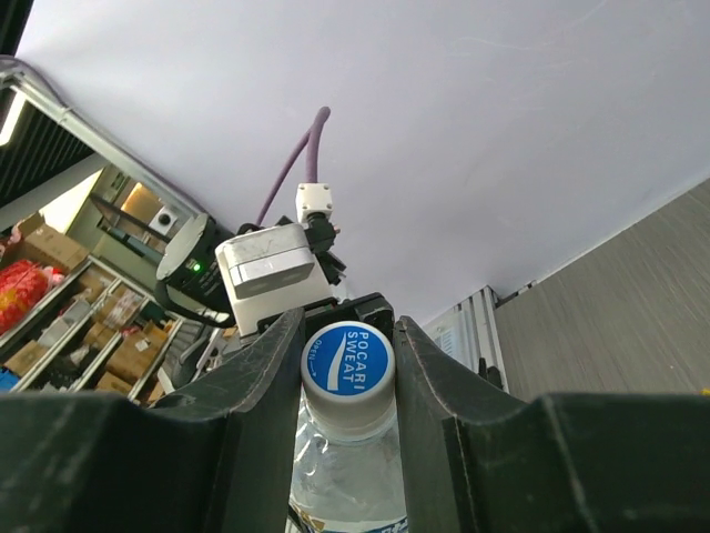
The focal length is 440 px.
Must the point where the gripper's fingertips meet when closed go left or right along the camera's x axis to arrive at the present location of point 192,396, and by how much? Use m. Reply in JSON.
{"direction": "left", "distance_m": 0.025}

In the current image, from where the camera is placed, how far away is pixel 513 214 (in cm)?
80.2

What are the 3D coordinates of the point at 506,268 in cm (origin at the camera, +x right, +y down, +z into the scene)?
(30.1, 0.4, 87.2)

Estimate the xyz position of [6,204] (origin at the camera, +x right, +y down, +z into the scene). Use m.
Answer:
(-3.037, -0.530, 3.723)

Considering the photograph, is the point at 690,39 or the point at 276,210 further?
the point at 276,210

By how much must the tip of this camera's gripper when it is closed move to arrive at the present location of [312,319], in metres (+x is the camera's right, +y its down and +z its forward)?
(-0.022, 0.012, 0.099)

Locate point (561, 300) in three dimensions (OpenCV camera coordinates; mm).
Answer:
(341, 57, 719)

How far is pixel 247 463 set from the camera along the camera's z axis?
0.237ft

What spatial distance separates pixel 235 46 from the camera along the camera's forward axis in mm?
690

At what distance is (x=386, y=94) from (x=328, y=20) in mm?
140

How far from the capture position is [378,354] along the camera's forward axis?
12.9 cm

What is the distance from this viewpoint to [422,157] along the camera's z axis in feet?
2.50

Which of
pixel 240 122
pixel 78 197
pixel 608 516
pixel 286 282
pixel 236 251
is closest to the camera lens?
pixel 608 516

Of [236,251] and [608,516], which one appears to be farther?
[236,251]

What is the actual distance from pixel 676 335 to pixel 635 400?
24.81 inches

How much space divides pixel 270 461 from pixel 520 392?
0.65m

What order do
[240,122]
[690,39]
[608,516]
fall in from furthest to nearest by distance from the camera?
[240,122], [690,39], [608,516]

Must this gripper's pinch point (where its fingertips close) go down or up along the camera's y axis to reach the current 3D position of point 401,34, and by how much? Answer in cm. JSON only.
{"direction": "up", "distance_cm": 36.7}

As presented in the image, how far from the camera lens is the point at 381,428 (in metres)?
0.13

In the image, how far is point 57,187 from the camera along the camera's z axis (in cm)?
414.6

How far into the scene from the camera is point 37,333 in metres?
3.23

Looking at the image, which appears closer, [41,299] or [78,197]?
[41,299]

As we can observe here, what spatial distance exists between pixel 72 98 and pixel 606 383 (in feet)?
3.22

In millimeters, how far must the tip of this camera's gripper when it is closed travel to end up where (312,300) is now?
117

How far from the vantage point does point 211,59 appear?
707 millimetres

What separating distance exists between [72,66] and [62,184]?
4.22 metres

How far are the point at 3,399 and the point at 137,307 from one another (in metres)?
4.19
